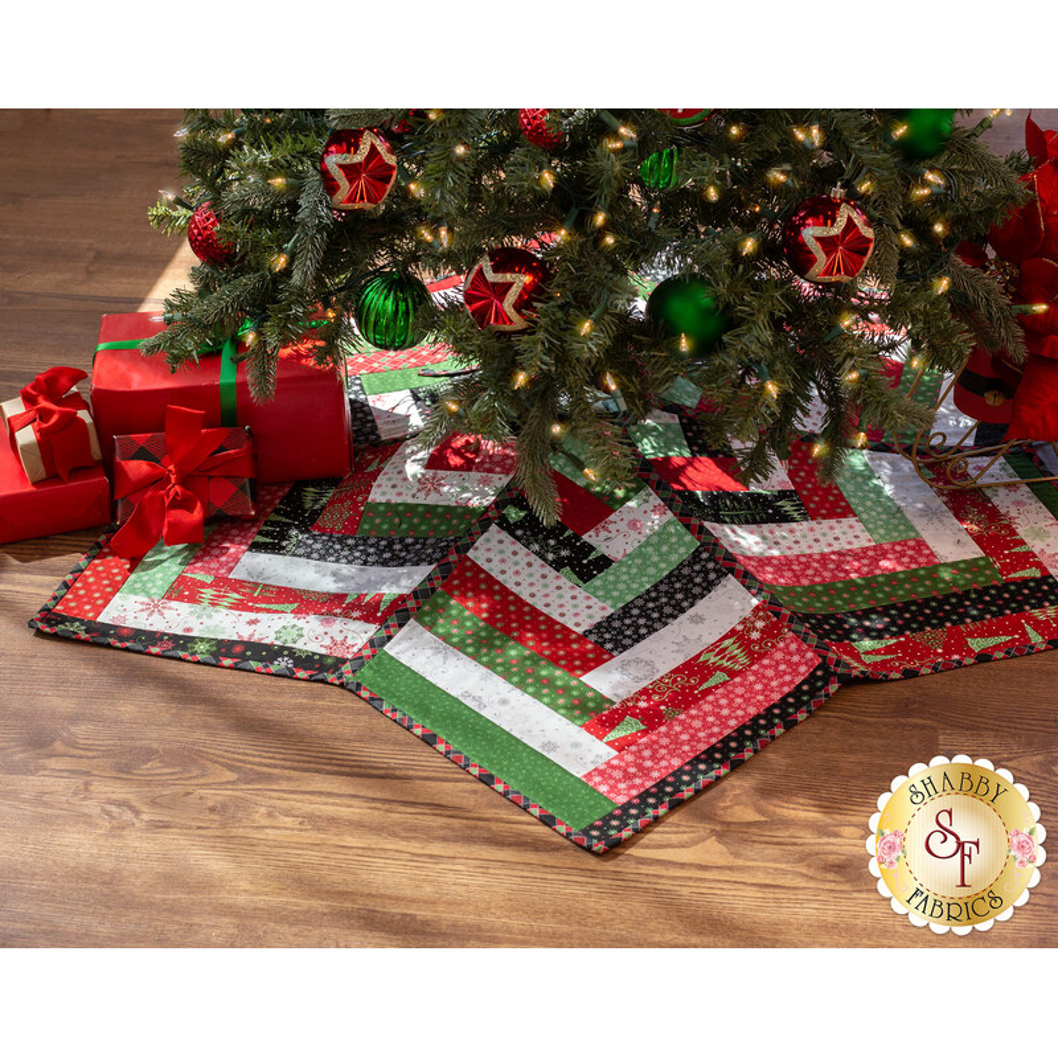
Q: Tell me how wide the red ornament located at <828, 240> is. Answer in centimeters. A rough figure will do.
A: about 7 centimeters
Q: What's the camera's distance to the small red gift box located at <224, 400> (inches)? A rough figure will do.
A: about 64 inches
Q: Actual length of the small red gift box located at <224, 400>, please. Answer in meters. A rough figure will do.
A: about 0.25 meters
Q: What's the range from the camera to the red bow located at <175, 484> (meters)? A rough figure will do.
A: about 1.62 meters
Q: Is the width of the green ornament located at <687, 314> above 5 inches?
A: nope
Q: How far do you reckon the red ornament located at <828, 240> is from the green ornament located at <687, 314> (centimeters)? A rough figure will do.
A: about 14 centimeters
